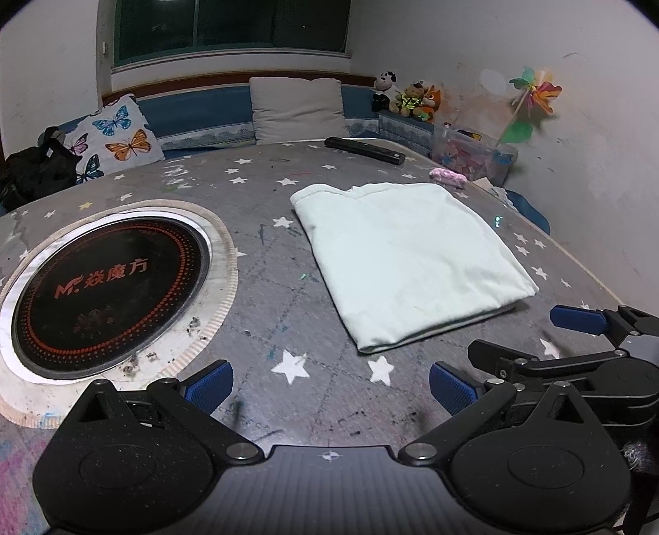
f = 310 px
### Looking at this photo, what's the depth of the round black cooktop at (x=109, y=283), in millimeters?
236

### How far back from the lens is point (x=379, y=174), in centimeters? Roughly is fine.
48

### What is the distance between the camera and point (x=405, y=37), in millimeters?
1629

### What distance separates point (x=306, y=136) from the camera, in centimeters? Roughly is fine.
164

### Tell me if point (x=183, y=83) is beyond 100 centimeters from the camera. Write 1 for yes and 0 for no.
1

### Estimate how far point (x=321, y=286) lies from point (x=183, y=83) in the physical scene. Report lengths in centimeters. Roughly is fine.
208

